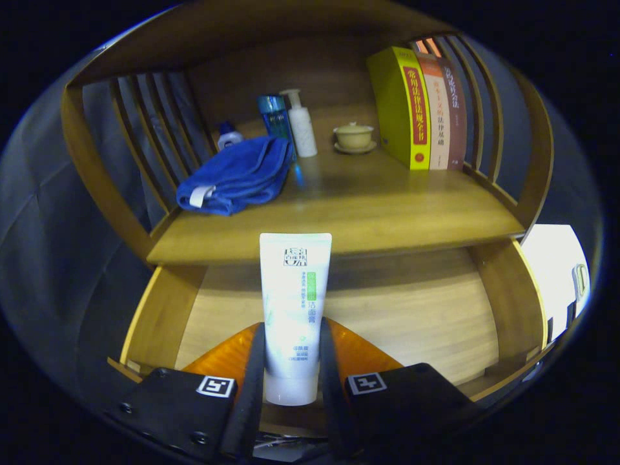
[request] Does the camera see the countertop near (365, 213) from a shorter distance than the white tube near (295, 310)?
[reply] no
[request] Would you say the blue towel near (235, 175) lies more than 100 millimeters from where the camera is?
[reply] yes
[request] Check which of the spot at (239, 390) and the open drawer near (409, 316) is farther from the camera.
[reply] open drawer near (409, 316)
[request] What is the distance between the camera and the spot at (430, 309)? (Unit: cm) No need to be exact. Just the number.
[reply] 26
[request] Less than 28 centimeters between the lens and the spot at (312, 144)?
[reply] no
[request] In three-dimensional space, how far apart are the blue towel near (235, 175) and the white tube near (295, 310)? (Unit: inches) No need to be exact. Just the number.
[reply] 10
